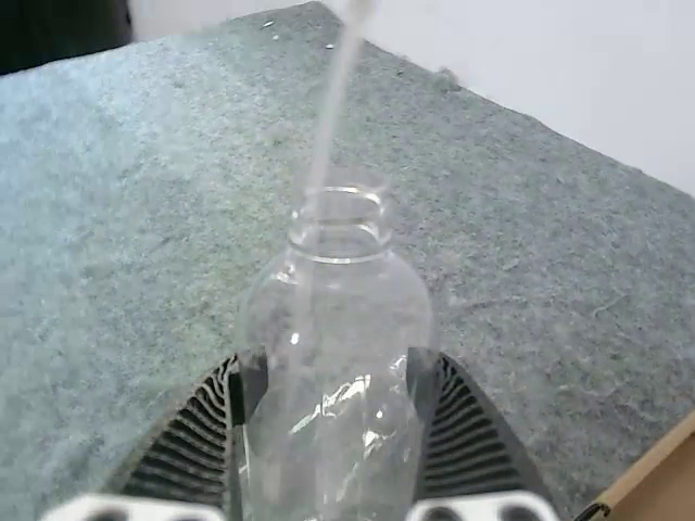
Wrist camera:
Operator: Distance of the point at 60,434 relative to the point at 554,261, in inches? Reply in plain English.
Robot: distance from the point at 554,261 to the point at 60,434 is roughly 11.4 inches
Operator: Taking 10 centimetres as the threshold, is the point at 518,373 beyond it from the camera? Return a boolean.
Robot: True
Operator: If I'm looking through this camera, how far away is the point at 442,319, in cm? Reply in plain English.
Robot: The point at 442,319 appears at a camera distance of 28.3 centimetres.
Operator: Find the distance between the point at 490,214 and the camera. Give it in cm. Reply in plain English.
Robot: The camera sees the point at 490,214 at a depth of 34.1 centimetres.
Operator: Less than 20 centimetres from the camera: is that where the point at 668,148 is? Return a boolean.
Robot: False
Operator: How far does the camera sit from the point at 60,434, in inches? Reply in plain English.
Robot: The point at 60,434 appears at a camera distance of 9.3 inches.
